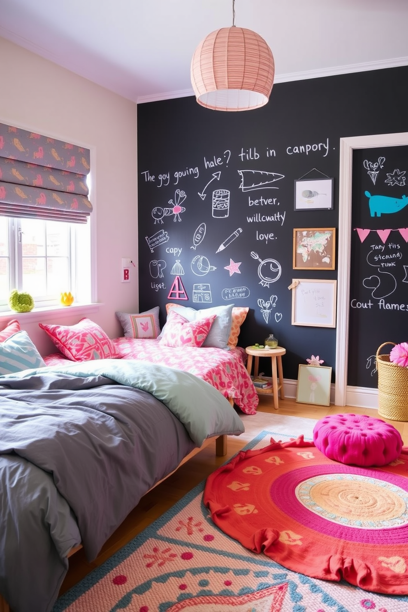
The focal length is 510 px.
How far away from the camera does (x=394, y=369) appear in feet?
13.1

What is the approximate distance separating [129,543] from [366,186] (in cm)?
330

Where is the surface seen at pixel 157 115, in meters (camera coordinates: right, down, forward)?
(-0.45, -1.85, 4.98)

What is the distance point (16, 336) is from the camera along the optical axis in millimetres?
3375

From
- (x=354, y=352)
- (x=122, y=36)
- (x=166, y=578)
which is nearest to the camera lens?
(x=166, y=578)

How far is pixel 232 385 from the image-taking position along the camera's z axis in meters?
4.00

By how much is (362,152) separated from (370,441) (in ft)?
8.00

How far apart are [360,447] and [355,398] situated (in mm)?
1458

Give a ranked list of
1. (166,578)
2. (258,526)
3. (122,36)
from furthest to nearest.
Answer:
(122,36), (258,526), (166,578)

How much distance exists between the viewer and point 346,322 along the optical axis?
4309 mm

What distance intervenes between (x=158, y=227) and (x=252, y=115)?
53.6 inches

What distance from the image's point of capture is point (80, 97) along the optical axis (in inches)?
169

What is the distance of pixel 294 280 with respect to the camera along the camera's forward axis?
4.51 meters

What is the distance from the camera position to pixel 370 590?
1938 mm

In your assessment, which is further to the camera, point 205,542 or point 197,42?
point 197,42

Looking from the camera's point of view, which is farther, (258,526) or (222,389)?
(222,389)

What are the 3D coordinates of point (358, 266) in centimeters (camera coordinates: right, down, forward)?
(130, -33, 432)

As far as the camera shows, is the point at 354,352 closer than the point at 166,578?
No

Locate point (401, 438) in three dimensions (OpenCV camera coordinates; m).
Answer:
(1.24, 0.83, 3.22)

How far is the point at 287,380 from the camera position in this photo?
4605 mm

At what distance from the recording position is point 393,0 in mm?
3068

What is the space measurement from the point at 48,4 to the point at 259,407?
3315 millimetres

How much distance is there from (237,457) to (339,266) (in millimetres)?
1967
